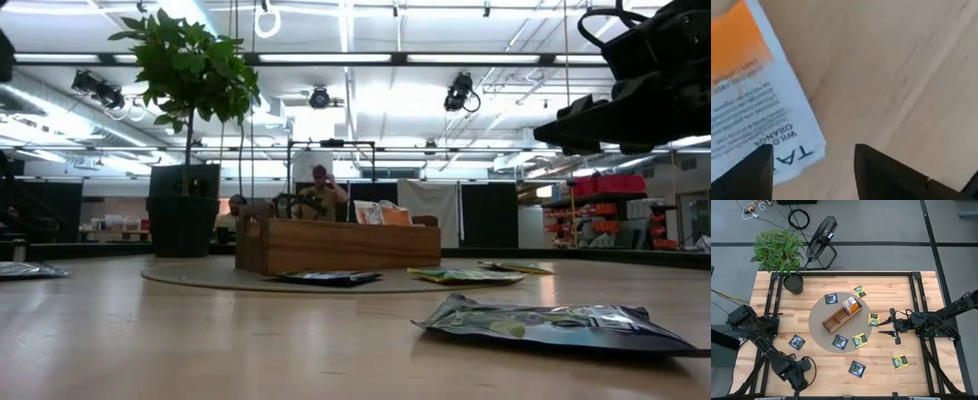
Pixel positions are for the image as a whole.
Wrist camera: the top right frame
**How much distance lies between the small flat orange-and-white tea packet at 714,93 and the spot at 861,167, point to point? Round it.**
Just about 0.06 m.

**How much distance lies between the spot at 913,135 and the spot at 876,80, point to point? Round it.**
Just about 0.04 m.

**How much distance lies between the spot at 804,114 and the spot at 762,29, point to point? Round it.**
Just about 0.04 m.

